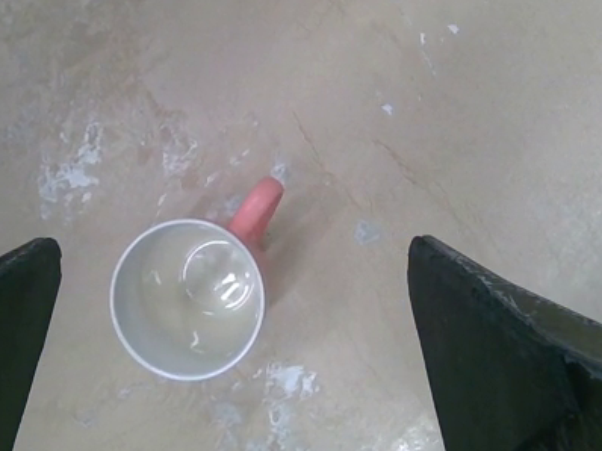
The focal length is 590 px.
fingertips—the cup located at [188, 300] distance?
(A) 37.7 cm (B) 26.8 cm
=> B
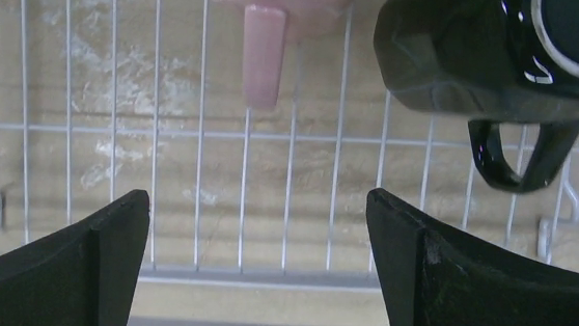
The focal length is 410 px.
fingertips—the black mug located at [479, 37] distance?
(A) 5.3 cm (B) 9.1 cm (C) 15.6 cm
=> B
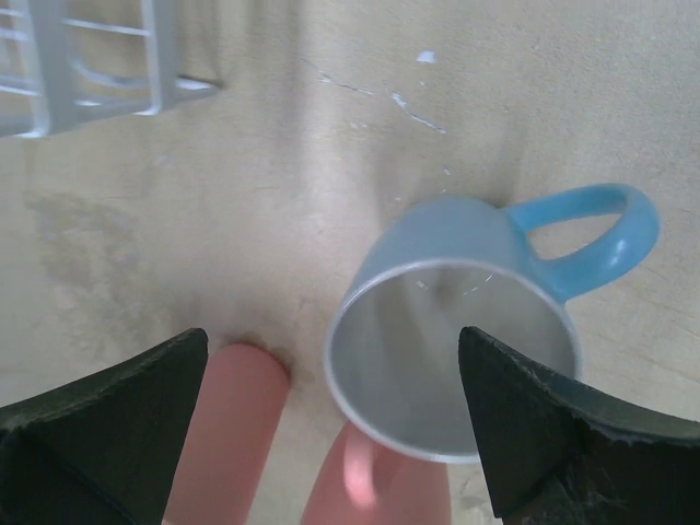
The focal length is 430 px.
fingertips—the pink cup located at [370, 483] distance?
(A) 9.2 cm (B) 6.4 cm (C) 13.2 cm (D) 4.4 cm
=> A
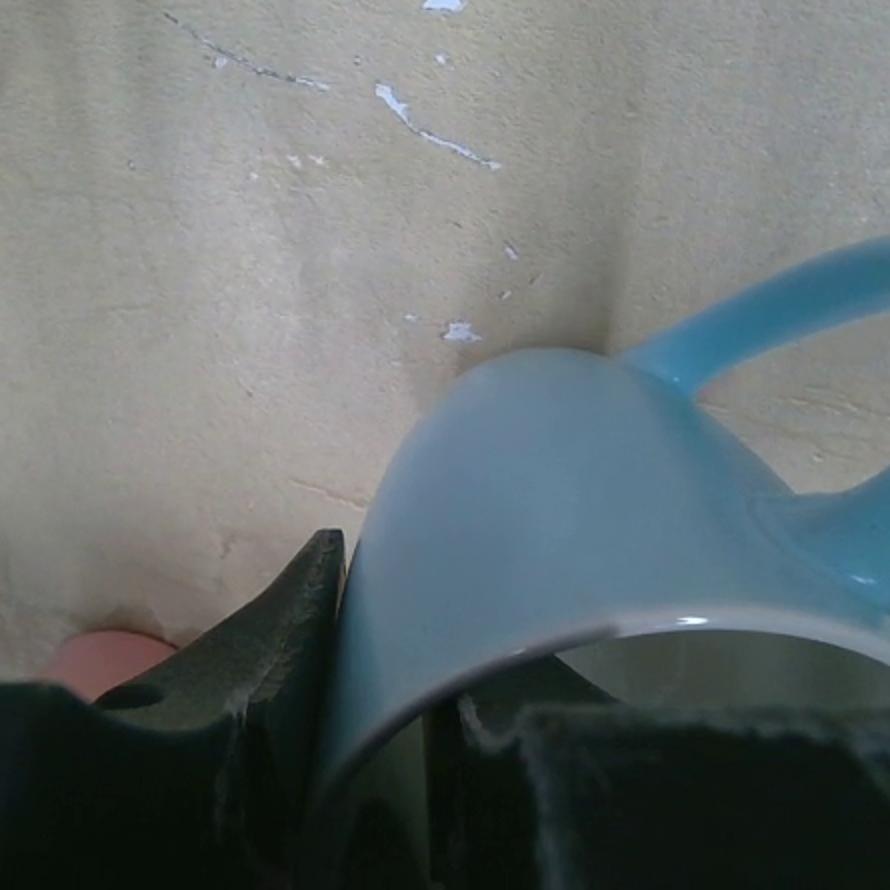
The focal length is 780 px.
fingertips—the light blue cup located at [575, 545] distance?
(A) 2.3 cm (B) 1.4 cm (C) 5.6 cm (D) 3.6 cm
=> C
